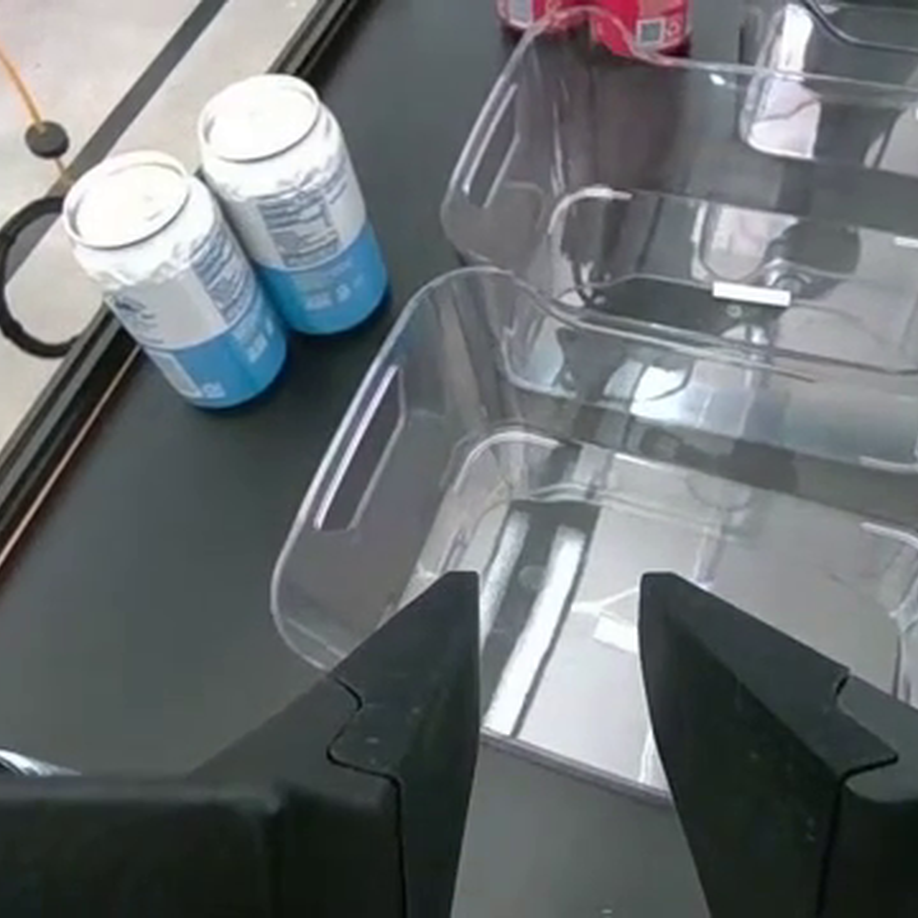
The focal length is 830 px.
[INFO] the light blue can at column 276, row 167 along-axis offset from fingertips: 11 in.
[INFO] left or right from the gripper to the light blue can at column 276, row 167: Left.
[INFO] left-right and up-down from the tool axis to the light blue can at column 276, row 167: 4 in to the left / 2 in up.
